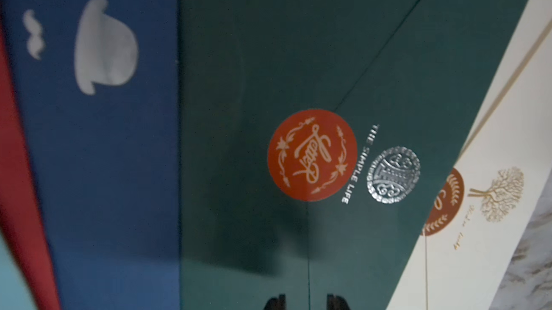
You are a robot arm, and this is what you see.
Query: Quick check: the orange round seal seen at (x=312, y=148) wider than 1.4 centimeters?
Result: Yes
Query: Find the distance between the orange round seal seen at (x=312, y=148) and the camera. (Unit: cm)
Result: 10.0
